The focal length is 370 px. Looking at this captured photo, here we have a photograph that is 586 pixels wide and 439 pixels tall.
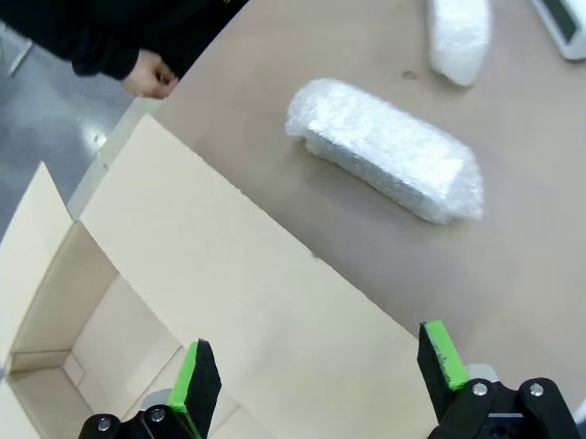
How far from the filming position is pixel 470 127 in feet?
1.11

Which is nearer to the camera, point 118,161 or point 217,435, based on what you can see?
point 118,161

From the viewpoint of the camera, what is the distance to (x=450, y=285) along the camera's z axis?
0.32 m

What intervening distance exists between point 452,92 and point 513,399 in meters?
0.34

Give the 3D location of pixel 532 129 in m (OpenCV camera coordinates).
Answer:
(0.243, -0.093, 0.319)

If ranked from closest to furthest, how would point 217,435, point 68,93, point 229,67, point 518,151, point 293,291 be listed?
1. point 293,291
2. point 518,151
3. point 217,435
4. point 229,67
5. point 68,93

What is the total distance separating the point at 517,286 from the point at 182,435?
0.33 m

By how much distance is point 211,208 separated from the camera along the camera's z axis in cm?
27.5

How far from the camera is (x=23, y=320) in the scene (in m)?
0.33

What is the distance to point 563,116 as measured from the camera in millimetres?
310

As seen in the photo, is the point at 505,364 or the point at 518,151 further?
the point at 518,151

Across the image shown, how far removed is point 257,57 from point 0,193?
7.805 feet

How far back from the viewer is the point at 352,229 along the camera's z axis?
357 millimetres

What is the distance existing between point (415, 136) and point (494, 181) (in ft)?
0.37

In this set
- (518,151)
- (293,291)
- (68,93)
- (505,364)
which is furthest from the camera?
(68,93)

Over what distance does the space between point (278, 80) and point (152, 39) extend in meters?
0.31

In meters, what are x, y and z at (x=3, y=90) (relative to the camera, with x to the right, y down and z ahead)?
(-2.210, -1.016, 2.127)

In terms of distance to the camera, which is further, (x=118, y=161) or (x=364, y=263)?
(x=364, y=263)

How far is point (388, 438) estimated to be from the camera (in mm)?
216

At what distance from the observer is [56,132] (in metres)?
1.81

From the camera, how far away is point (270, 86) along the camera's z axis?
40.8cm

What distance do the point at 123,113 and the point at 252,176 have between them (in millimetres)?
1569

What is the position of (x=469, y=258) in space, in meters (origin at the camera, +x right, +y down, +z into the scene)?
(0.165, 0.036, 0.321)
